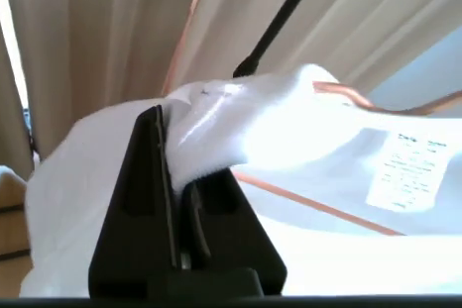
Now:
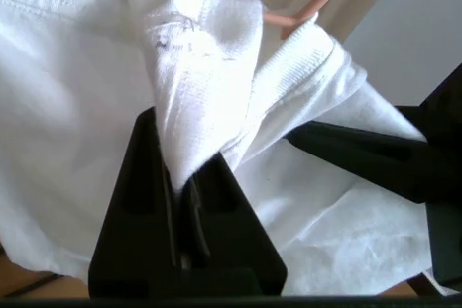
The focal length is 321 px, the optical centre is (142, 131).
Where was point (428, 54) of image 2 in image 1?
out of view
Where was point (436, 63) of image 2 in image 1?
out of view
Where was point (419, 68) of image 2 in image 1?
out of view
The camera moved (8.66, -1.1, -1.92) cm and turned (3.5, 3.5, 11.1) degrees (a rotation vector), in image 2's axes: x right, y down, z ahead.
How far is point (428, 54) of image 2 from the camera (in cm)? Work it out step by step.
In image 1: out of view, so can't triangulate
Depth ~ 101.7 cm
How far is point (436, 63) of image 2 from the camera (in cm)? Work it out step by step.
In image 1: out of view, so can't triangulate
Depth ~ 100.4 cm
